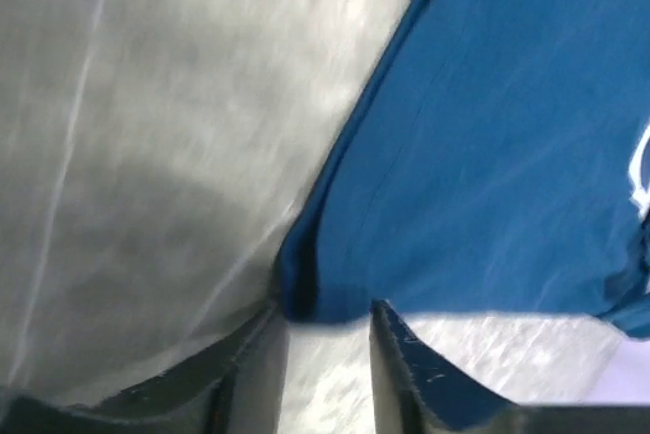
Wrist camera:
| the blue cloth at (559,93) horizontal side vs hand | right |
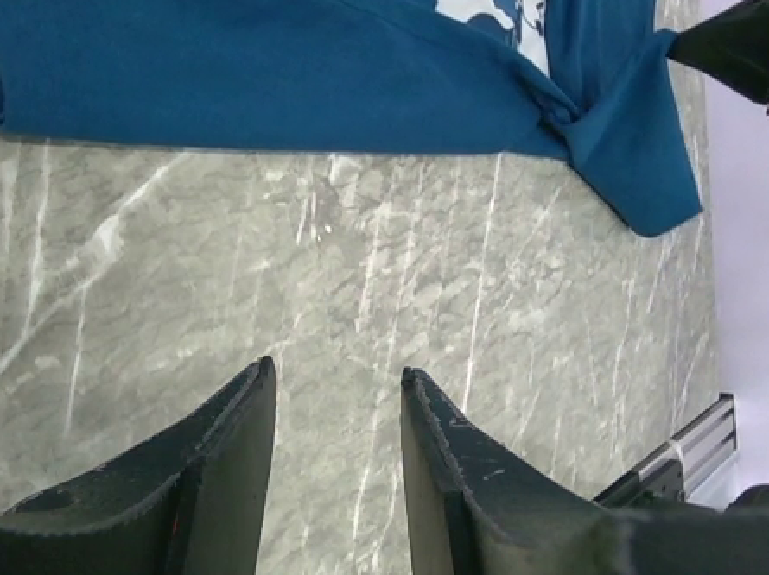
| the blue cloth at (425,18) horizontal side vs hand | right |
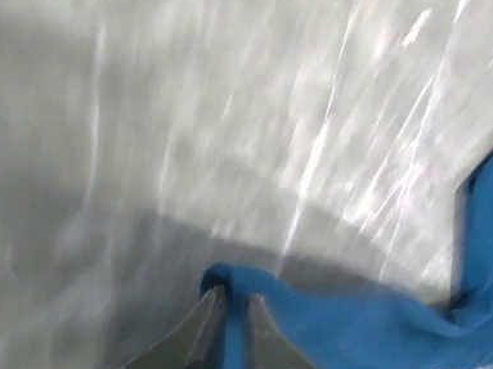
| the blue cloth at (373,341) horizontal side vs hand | right |
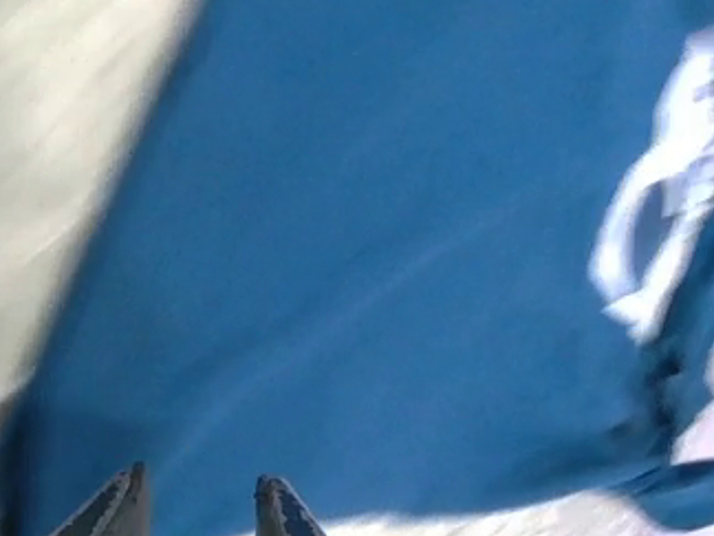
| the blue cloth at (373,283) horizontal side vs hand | right |
